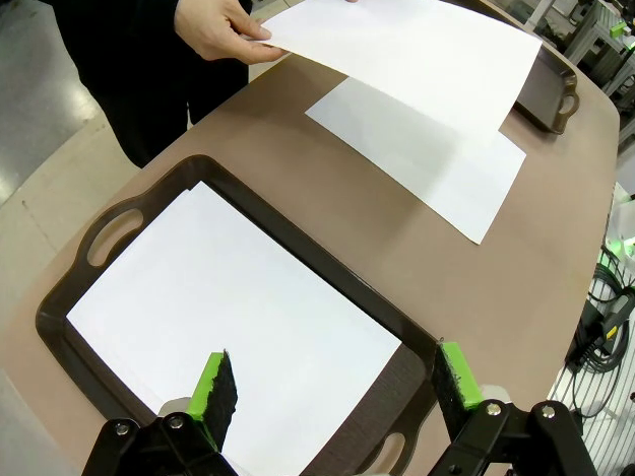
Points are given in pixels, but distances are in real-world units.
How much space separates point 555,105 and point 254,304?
0.692 m

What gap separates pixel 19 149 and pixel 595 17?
339.9 cm

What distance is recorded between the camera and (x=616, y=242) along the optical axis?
678 millimetres

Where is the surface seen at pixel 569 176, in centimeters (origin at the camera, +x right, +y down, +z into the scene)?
(45.0, -11.6, 54.2)

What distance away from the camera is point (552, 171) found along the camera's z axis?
0.537m

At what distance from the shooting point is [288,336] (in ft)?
1.227

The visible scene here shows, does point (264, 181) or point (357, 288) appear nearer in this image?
point (357, 288)

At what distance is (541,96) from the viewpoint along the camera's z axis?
0.605 m

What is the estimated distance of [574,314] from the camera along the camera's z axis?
1.452 feet

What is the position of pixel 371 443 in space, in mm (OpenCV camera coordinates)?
(57, 216, 342)

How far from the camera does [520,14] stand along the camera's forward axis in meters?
1.737

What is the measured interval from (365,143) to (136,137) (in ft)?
1.395

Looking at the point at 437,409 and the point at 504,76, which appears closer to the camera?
the point at 504,76

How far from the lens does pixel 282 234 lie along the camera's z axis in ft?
1.342

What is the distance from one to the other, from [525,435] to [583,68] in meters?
3.004

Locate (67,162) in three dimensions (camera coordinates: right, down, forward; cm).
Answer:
(-117.6, -36.7, 142.5)

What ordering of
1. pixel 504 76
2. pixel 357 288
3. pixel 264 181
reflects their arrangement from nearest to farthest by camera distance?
pixel 504 76, pixel 357 288, pixel 264 181

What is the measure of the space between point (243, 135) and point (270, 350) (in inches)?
10.78

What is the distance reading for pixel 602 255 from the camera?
2.194ft

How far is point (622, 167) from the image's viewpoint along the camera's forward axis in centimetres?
160.4

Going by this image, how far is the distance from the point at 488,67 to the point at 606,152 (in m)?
0.543

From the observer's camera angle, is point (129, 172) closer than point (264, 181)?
No

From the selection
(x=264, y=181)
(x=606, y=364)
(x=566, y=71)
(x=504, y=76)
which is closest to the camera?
(x=504, y=76)
